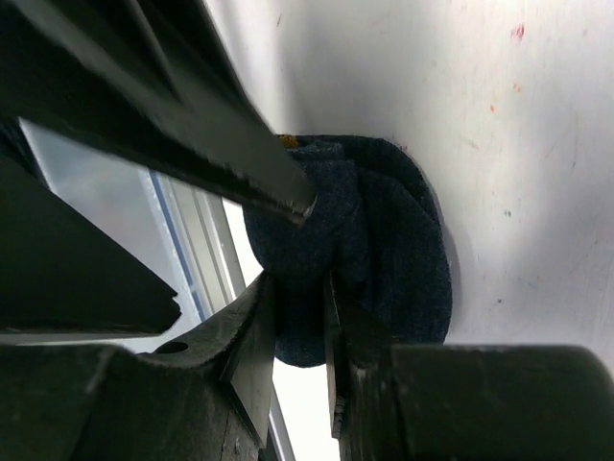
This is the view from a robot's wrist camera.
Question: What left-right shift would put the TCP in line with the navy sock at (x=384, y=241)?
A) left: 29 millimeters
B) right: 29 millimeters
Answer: B) right: 29 millimeters

